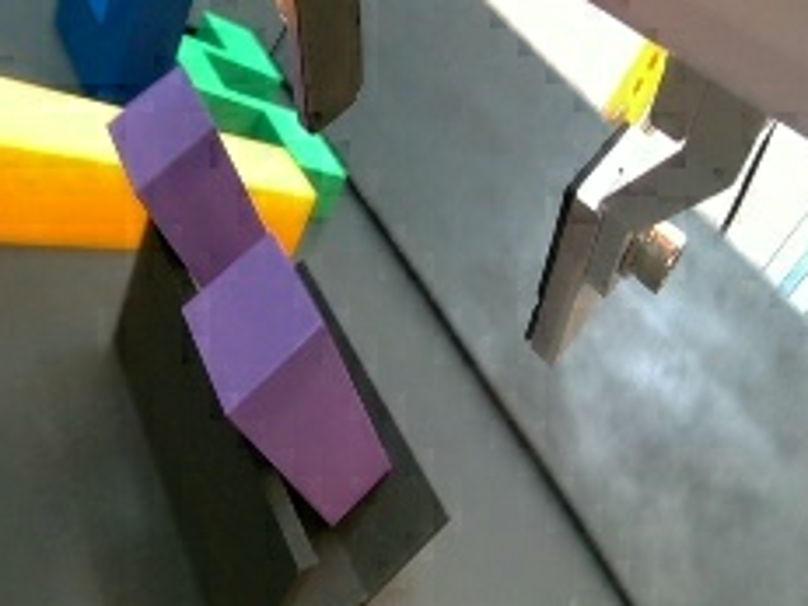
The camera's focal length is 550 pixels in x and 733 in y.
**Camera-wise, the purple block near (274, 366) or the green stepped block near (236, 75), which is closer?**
purple block

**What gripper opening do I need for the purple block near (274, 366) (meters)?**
0.03

